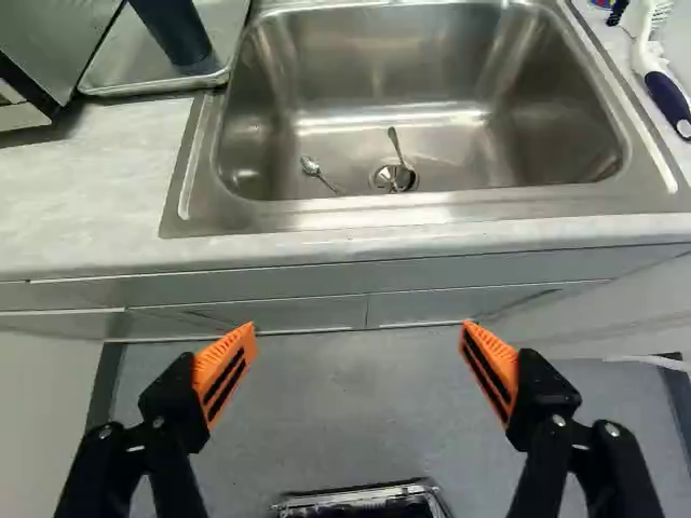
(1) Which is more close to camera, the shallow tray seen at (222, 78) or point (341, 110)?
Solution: Going with the shallow tray seen at (222, 78).
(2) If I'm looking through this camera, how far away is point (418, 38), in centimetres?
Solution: 48.5 centimetres.
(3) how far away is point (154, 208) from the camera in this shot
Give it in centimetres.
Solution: It's 31.4 centimetres away.
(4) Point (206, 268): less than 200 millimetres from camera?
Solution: No
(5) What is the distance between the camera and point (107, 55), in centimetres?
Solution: I'd say 36.9 centimetres.
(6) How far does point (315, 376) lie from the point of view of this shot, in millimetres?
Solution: Looks like 1036 millimetres.
